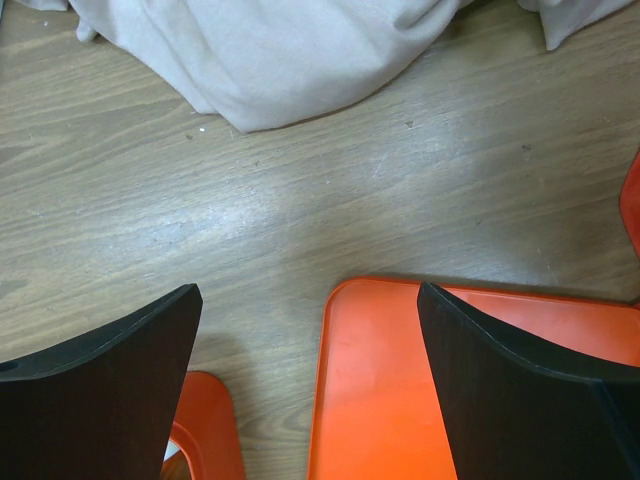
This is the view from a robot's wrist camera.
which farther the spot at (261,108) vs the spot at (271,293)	the spot at (271,293)
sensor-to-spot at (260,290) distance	239 millimetres
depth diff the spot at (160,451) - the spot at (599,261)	-109 millimetres
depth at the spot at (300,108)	207 millimetres
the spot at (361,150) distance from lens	225 millimetres
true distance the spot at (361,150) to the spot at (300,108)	42 millimetres
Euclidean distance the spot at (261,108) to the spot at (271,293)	107 millimetres
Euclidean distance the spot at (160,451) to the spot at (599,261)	237 millimetres
